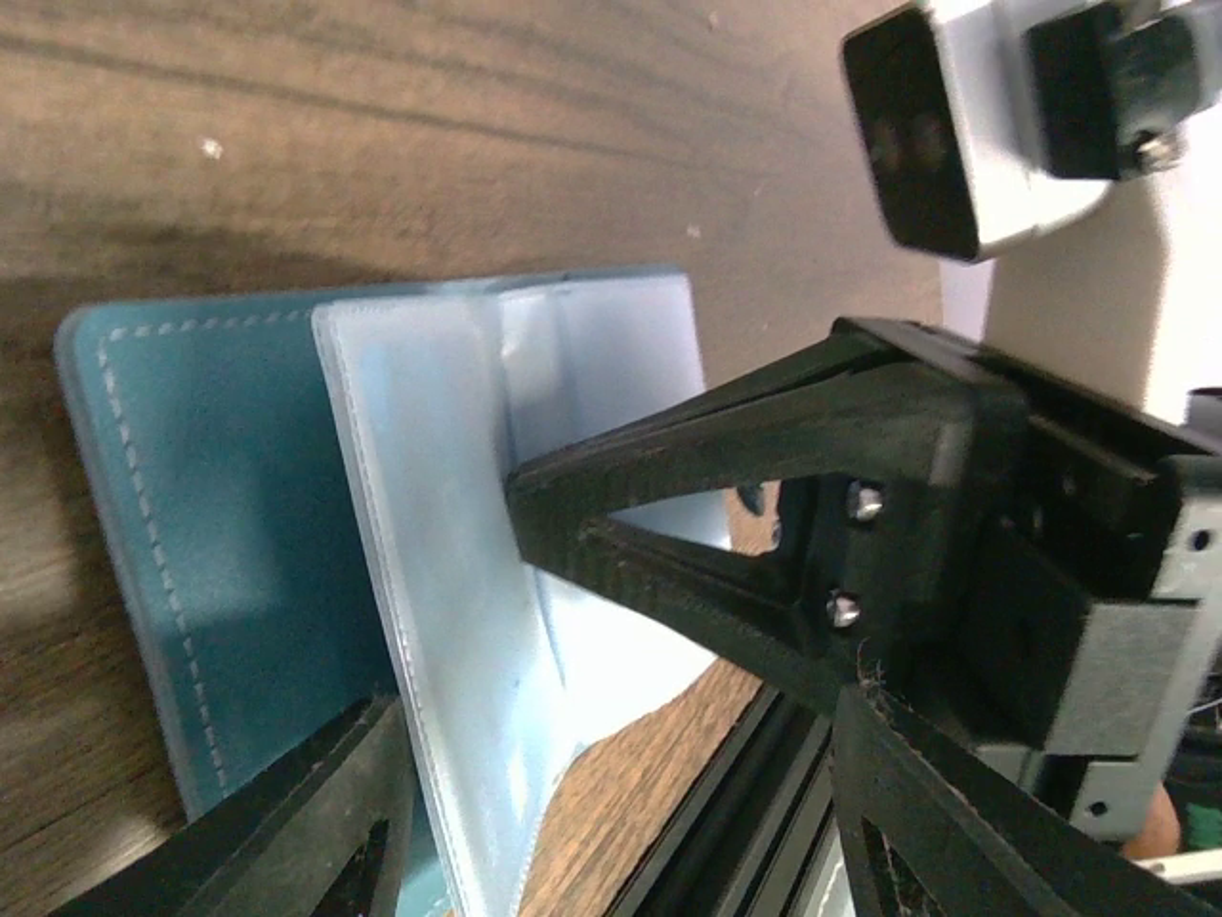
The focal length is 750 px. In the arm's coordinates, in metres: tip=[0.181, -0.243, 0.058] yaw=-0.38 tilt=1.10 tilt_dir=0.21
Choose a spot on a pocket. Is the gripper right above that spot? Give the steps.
Pocket: at (442, 575)
Spot straight below the gripper: (464, 711)
Gap right in the image ≈ -0.002 m
Gap up in the image ≈ 0.019 m
Image right, in the arm's axes = (cos(yaw), sin(yaw)) = (cos(-0.38), sin(-0.38)) = (0.929, -0.371)
Image up, in the arm's axes = (-sin(yaw), cos(yaw)) = (0.371, 0.929)
Move = gap right · image right + gap up · image up = -0.002 · (0.929, -0.371) + 0.019 · (0.371, 0.929) = (0.005, 0.018) m
Goal = tip + move = (0.181, -0.243) + (0.005, 0.018) = (0.186, -0.225) m
Distance to move = √(0.005² + 0.018²) = 0.019 m
Lined up (within 0.02 m)? 0.019 < 0.02, so yes
